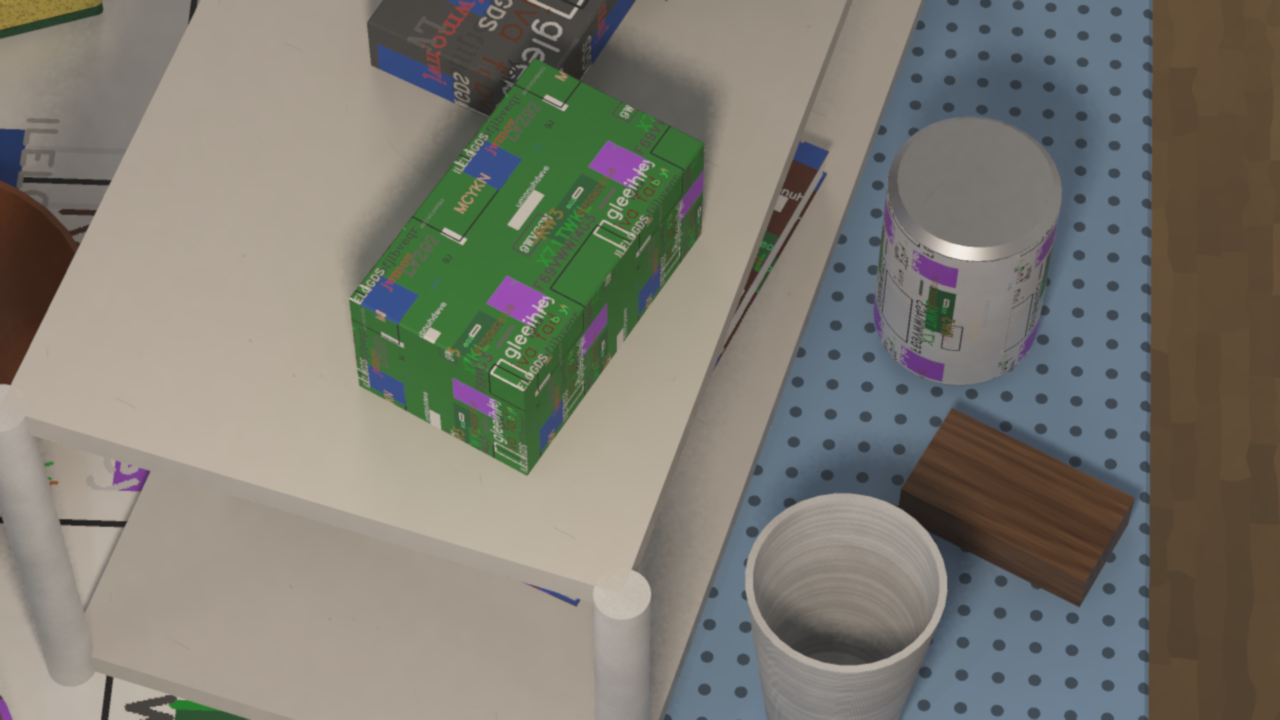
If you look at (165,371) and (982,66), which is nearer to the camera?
(165,371)

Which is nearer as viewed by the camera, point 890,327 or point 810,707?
point 810,707

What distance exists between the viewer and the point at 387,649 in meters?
1.54

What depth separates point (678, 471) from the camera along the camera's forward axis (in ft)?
5.20

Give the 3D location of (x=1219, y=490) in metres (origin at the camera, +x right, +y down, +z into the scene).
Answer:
(0.404, 0.091, 2.550)

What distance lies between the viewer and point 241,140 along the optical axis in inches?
56.38

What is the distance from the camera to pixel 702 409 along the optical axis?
160.1 cm

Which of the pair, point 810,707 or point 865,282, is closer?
point 810,707

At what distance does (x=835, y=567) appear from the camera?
1502 millimetres

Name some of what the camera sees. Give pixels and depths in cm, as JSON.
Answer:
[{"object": "box", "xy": [528, 265], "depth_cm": 132.8}, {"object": "cup", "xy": [842, 608], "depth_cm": 152.6}]

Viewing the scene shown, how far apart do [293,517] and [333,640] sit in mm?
62

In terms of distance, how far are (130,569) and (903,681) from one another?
0.34m

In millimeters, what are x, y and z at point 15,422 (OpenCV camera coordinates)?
(-233, 23, 1365)

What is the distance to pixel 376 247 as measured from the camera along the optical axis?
140.7 cm

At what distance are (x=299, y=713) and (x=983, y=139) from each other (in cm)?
37.8

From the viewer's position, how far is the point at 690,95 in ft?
4.74

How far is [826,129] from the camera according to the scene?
167.9 centimetres

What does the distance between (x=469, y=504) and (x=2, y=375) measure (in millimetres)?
352
